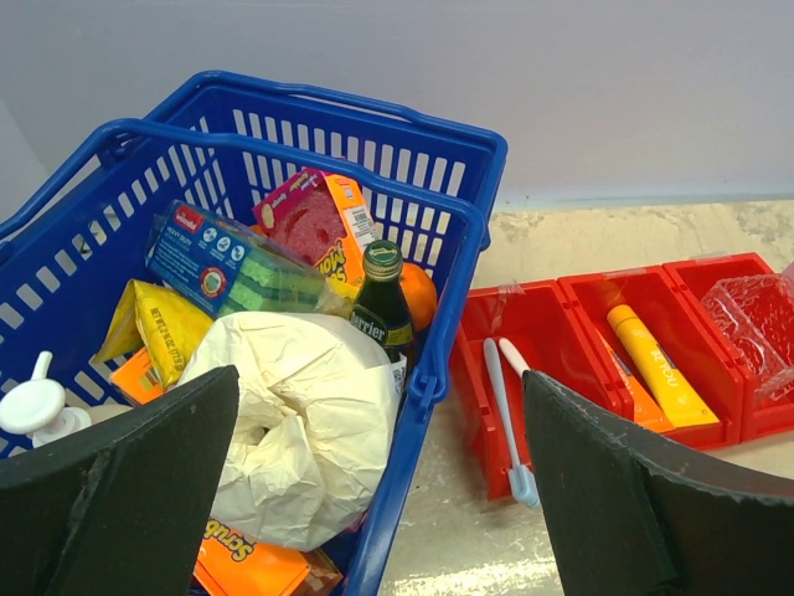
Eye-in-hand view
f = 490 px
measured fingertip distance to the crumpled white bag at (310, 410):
9.1 centimetres.
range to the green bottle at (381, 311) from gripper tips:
21.1 centimetres.
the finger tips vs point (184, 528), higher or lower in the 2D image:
Higher.
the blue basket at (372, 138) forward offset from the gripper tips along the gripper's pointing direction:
31.1 centimetres.
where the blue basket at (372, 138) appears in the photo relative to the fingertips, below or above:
Above.
